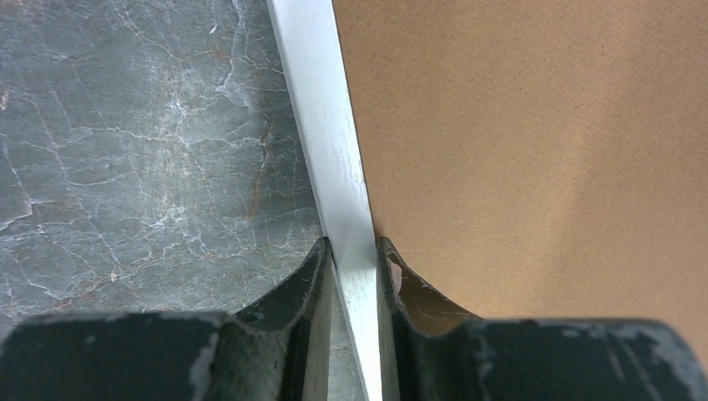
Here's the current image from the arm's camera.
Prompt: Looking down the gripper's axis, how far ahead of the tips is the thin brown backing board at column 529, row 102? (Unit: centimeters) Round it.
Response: roughly 5 centimeters

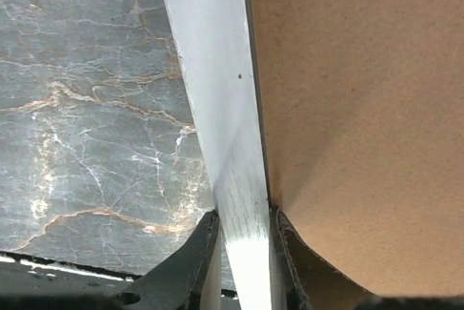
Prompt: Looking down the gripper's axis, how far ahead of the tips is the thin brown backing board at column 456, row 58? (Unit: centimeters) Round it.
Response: roughly 3 centimeters

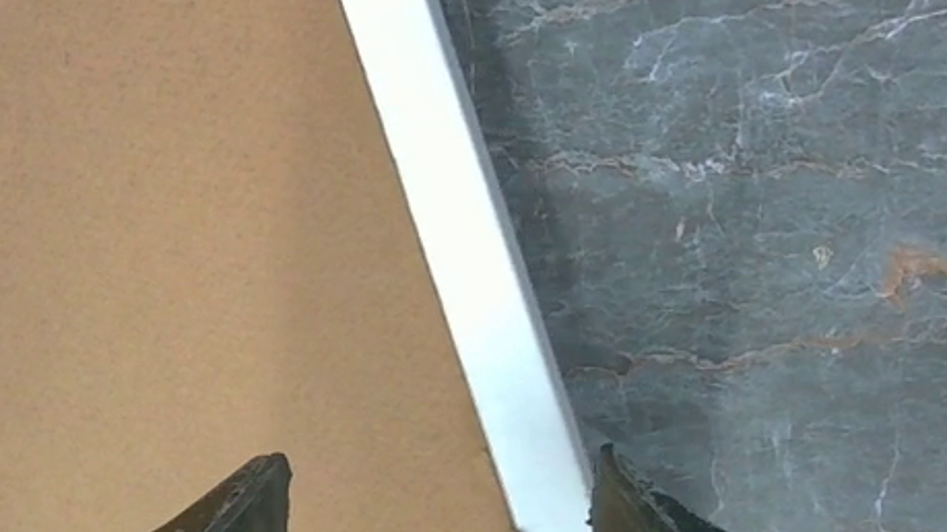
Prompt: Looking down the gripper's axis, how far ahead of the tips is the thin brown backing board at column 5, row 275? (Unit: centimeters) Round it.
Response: roughly 8 centimeters

